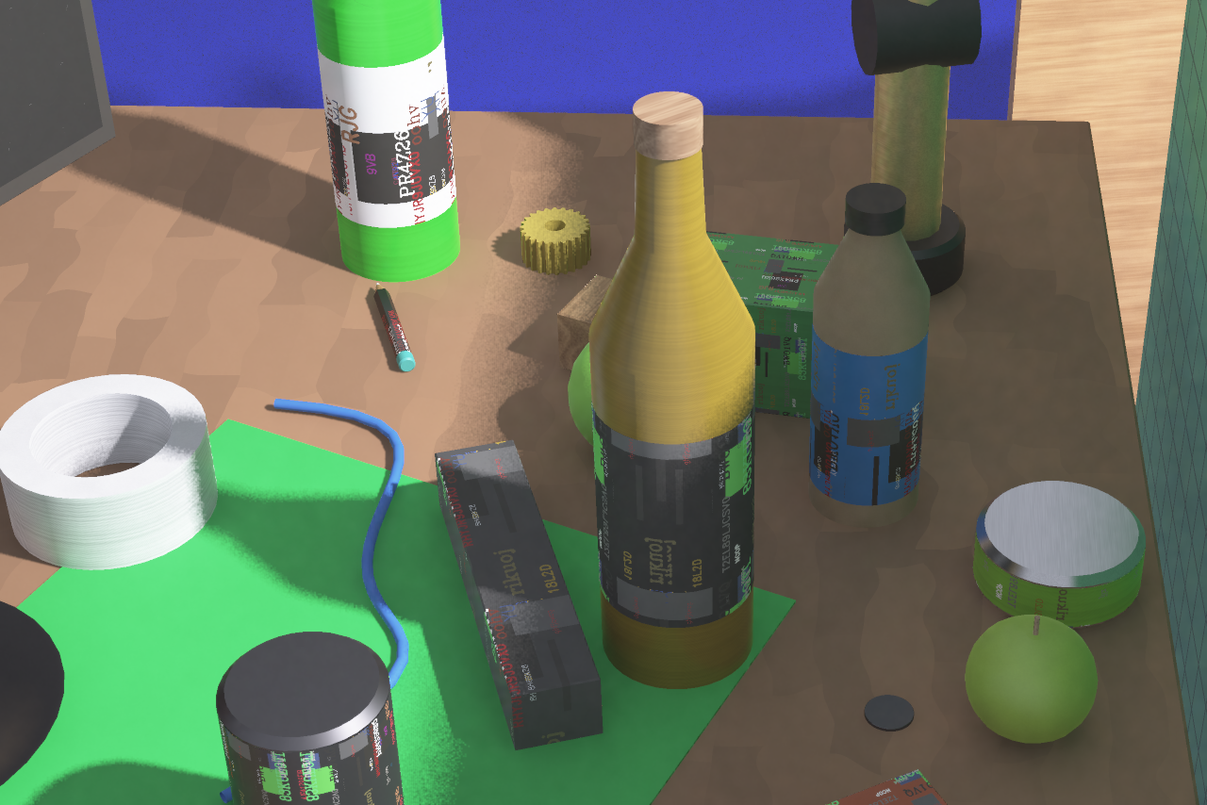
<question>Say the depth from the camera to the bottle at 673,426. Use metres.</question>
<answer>It's roughly 1.026 m from the lens.</answer>
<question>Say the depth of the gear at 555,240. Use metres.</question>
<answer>It's roughly 1.422 m from the lens.</answer>
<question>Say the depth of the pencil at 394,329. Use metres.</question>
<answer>It's roughly 1.371 m from the lens.</answer>
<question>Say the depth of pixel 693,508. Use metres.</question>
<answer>It's roughly 1.054 m from the lens.</answer>
